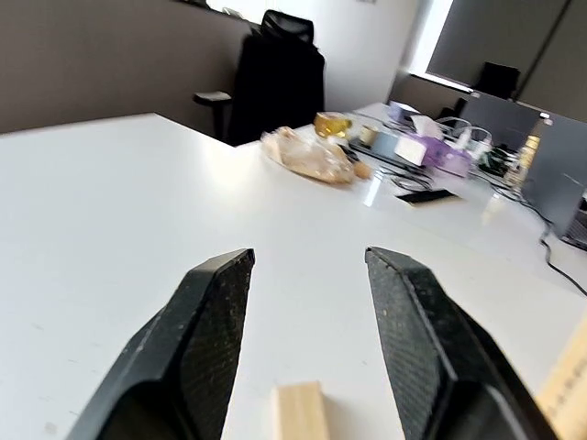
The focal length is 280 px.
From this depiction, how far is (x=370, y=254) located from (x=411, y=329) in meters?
0.04

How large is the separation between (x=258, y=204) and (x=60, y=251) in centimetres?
23.6

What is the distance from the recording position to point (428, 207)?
59.5 centimetres

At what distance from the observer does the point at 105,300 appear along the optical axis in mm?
238

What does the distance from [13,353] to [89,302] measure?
5.5 cm

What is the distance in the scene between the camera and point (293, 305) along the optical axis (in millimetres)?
281

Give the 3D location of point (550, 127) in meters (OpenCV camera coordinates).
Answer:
(0.665, -0.295, 0.742)

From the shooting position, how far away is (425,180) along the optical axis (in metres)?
0.74

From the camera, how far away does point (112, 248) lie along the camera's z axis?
285 millimetres

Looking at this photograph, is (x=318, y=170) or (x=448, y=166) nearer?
(x=318, y=170)

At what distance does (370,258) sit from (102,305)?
24.0cm

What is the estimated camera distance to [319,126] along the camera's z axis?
80.7cm

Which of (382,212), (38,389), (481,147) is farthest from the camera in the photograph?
(481,147)

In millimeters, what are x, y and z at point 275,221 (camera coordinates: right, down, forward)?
(-39, -24, 400)

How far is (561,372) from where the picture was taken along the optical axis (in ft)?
0.44

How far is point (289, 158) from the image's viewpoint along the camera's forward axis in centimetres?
55.0

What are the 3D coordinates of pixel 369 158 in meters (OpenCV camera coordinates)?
(0.183, -0.219, 0.766)

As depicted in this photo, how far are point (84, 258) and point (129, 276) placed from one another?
4.7 centimetres

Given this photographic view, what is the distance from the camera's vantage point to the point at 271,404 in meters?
0.20

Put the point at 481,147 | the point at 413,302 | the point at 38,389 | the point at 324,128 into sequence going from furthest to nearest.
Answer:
1. the point at 481,147
2. the point at 324,128
3. the point at 38,389
4. the point at 413,302

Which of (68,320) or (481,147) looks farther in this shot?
(481,147)

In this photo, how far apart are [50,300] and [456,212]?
67.6 centimetres

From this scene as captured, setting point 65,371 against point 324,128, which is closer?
point 65,371
